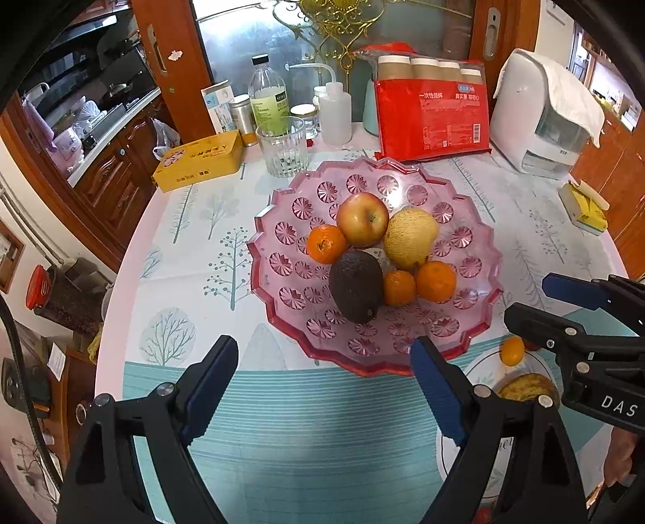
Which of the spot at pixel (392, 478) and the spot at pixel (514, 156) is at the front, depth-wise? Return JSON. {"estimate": "spot at pixel (392, 478)"}
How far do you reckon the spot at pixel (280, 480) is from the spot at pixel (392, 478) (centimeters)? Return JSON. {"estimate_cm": 11.6}
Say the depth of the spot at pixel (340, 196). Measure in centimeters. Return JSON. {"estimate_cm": 32.6}
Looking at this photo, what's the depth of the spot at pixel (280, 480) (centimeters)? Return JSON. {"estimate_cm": 18.9}
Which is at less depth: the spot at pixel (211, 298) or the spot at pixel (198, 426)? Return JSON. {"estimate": "spot at pixel (198, 426)"}
